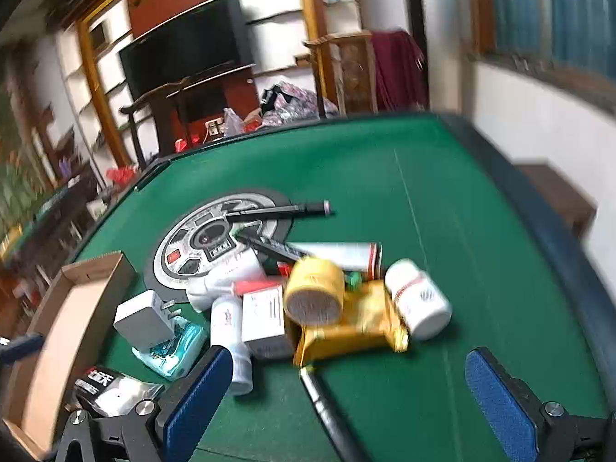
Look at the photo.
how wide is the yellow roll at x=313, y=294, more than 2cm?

yes

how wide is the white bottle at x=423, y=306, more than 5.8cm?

no

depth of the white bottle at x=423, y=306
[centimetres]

18.9

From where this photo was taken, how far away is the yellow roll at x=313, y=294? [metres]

0.173

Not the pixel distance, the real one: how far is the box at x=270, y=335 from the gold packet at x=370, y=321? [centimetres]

7.0

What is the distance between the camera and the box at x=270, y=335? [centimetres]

18.6

